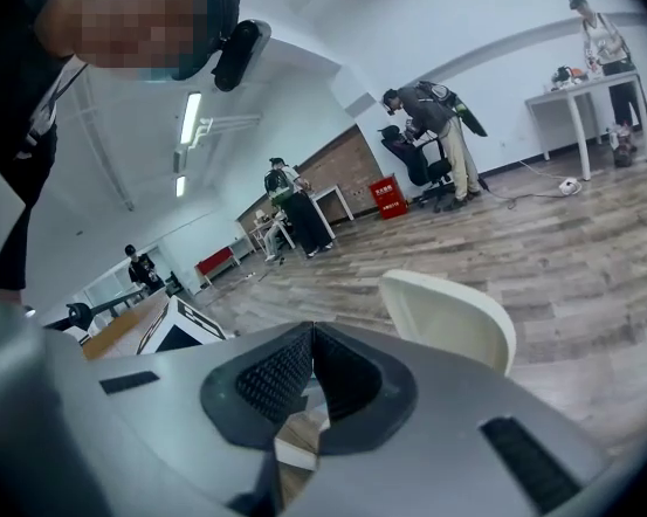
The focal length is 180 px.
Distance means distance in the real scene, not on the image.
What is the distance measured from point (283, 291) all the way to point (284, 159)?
2662 millimetres

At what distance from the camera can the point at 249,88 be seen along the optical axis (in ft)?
7.01

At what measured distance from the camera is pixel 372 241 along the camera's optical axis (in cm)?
194.7

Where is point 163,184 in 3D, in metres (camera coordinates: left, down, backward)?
(4.720, -2.028, -3.716)

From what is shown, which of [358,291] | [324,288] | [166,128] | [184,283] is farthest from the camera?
[184,283]

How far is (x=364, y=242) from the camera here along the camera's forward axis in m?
2.03

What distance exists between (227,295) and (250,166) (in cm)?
304.8

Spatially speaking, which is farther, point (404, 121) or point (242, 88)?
point (242, 88)

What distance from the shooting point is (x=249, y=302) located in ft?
7.08

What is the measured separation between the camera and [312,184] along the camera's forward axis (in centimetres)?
323.5

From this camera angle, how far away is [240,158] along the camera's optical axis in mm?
3760

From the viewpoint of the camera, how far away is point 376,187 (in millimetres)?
2120

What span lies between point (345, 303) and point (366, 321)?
265 millimetres

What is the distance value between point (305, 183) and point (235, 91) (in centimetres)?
230.8

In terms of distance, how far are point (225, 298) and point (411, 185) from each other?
347.2 centimetres

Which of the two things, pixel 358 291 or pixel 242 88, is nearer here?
pixel 358 291

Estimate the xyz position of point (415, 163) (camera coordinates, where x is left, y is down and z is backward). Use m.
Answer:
(-1.019, -0.999, -1.616)

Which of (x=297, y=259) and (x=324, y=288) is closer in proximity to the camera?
(x=324, y=288)

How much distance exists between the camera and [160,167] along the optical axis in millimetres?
3003

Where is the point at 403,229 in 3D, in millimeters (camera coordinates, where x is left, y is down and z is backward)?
(-853, -290, -1784)

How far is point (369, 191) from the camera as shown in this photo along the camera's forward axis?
108.09 inches

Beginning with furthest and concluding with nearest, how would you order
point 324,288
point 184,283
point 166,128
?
1. point 184,283
2. point 166,128
3. point 324,288

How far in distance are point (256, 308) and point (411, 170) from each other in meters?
2.33
